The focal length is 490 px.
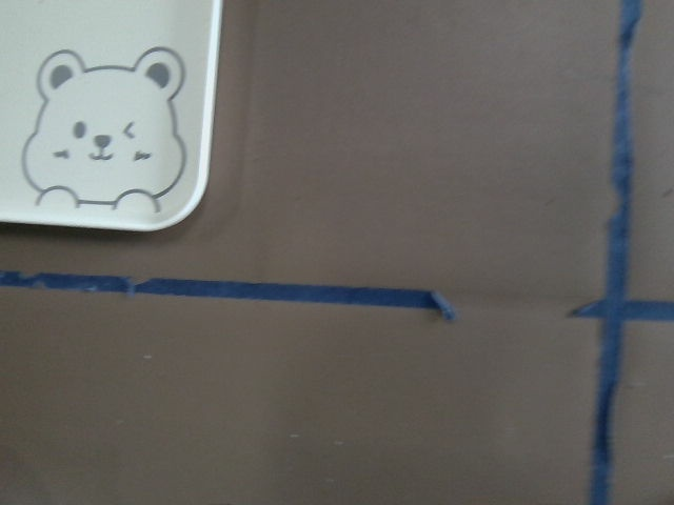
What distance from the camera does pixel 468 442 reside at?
258mm

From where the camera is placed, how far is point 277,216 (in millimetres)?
282

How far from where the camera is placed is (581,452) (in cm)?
24.6

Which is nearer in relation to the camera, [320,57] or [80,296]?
[320,57]

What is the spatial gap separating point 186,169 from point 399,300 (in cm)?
14.7

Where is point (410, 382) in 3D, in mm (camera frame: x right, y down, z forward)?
(39, 72, 266)

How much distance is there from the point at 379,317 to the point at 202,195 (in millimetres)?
127

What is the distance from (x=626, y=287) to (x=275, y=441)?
20.4 cm

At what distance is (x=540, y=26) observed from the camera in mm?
259

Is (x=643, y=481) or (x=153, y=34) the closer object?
(x=643, y=481)

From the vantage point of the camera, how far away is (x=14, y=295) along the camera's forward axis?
1.037ft

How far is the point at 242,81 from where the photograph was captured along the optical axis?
0.290 meters

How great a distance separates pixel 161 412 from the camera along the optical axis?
0.291 meters

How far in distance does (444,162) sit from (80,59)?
0.780 ft

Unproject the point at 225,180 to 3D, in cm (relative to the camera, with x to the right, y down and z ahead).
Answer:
(-6.7, -4.2, 28.8)

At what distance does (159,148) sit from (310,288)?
0.126 m

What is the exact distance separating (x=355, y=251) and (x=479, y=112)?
0.102m

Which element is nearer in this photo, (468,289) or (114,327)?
(468,289)

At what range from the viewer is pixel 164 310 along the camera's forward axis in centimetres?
29.4

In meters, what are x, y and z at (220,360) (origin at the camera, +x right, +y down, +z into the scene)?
(-0.069, 0.064, 0.285)

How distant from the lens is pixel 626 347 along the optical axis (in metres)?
0.244
